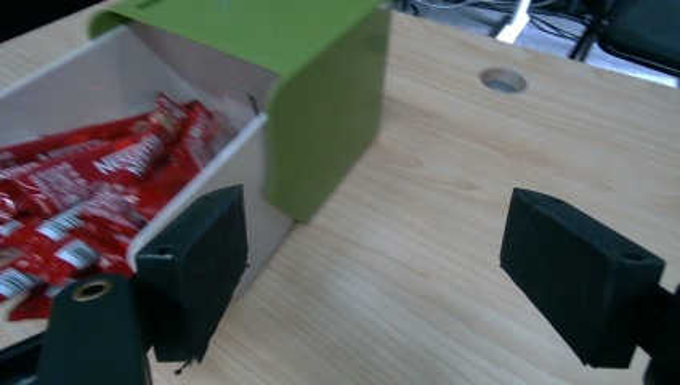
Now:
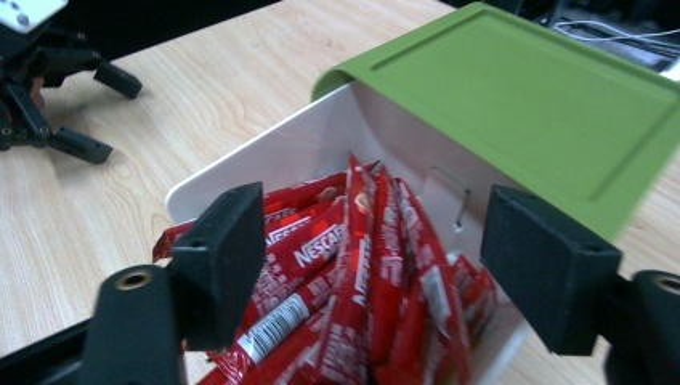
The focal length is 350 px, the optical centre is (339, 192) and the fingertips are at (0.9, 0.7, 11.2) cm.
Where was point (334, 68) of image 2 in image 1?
[104, 10]
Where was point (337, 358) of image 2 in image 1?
[104, 202]
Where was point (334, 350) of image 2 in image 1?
[102, 199]
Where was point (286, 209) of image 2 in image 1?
[95, 140]
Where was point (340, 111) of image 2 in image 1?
[132, 55]
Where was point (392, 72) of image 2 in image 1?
[159, 9]
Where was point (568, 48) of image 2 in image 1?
out of view
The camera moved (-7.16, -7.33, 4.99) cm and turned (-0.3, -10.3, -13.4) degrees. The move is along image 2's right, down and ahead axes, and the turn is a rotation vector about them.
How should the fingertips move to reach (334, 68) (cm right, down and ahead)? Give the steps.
Match in image 1: (104, 10)
Lens distortion: small
Without the rotation = (104, 10) rotated by (0.3, 10.3, 13.4) degrees = (228, -15)
Parallax in x = 228 - 334 = -106 px
Pixels from centre = 228 - 339 = -111 px
Depth = (focal length · move right - pixels from centre · move ahead) / parallax = (350 · (-7.16) - (-111) · 4.99) / (-106) = (-2506 - (-553.89)) / (-106) = -1952.11 / (-106) = 18.4 cm
Right of the camera = (x - centre x) · depth / focal length = (334 - 339) · 18.4 / 350 = -0.3 cm
Down from the camera = (y - centre y) · depth / focal length = (68 - 192) · 18.4 / 350 = -6.5 cm
Offset = (right, down, depth) - fingertips = (-0.3, -6.5, 18.4) - (0.9, 0.7, 11.2) = (-1.2, -7.2, 7.2) cm
Between the fingers? no
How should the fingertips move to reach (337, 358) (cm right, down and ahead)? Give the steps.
Match in image 1: (104, 202)
Lens distortion: small
Without the rotation = (104, 202) rotated by (0.3, 10.3, 13.4) degrees = (190, 157)
Parallax in y = 157 - 358 = -201 px
Pixels from centre = 157 - 192 = -35 px
Depth = (focal length · move down - pixels from centre · move ahead) / parallax = (350 · (-7.33) - (-35) · 4.99) / (-201) = (-2565.5 - (-174.65)) / (-201) = -2390.85 / (-201) = 11.9 cm
Right of the camera = (x - centre x) · depth / focal length = (337 - 339) · 11.9 / 350 = -0.1 cm
Down from the camera = (y - centre y) · depth / focal length = (358 - 192) · 11.9 / 350 = 5.6 cm
Offset = (right, down, depth) - fingertips = (-0.1, 5.6, 11.9) - (0.9, 0.7, 11.2) = (-1.0, 4.9, 0.7) cm
Between the fingers? no
